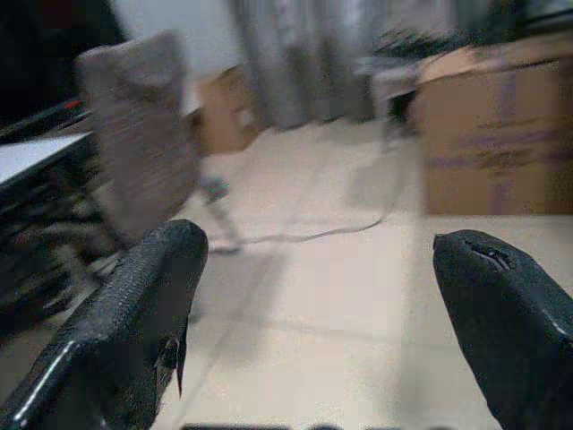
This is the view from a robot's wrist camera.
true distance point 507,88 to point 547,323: 112.6 cm.
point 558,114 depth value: 99.0 cm.
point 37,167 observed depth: 80.1 cm.
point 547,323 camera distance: 6.2 cm.
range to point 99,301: 6.4 cm.
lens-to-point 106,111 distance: 83.9 cm.
